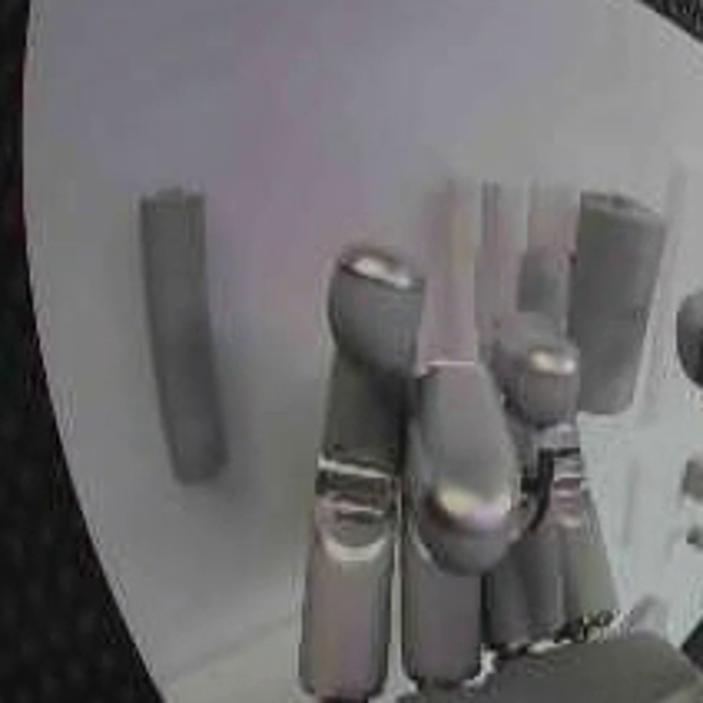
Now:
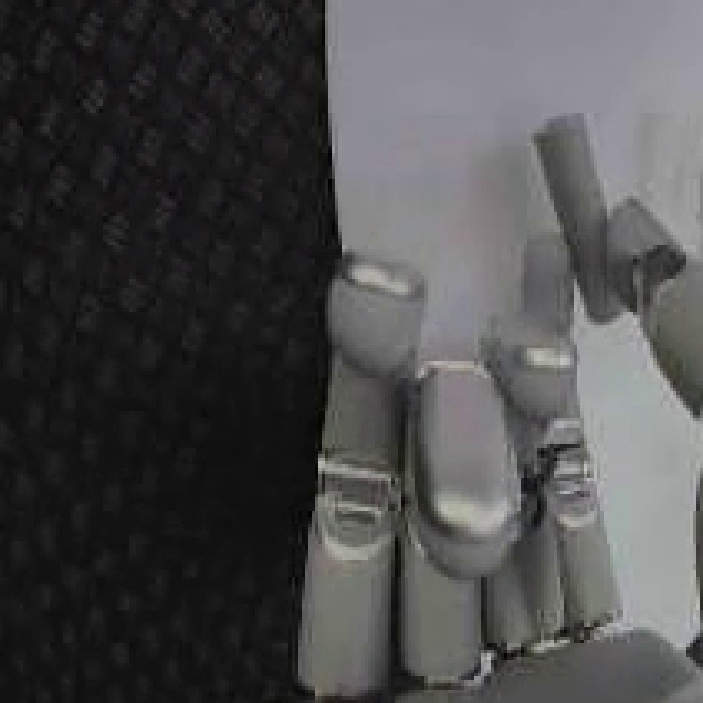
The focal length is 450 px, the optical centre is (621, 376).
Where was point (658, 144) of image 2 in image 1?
[474, 227]
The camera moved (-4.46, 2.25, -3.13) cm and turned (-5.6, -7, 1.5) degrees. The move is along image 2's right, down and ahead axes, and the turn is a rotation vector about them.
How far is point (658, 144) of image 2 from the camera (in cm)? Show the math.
Same point in image 1: (474, 227)
Lens distortion: too large to triangulate
Estimated depth ≈ 16.3 cm
